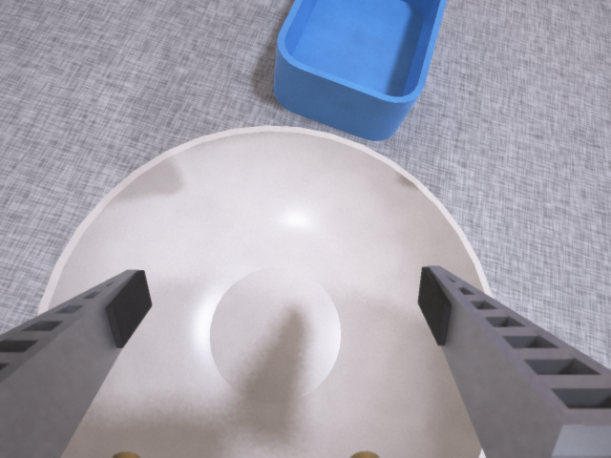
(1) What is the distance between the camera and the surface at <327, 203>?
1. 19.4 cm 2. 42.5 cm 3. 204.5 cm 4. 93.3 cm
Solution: 1
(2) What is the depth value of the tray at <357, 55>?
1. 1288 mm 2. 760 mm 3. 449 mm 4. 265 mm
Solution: 4
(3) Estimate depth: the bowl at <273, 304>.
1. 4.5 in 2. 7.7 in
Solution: 2
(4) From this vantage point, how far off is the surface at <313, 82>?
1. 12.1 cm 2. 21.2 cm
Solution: 2
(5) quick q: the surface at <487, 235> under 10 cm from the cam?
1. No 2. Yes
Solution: 1
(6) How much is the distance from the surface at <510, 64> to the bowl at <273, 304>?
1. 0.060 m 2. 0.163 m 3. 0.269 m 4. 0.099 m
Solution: 3
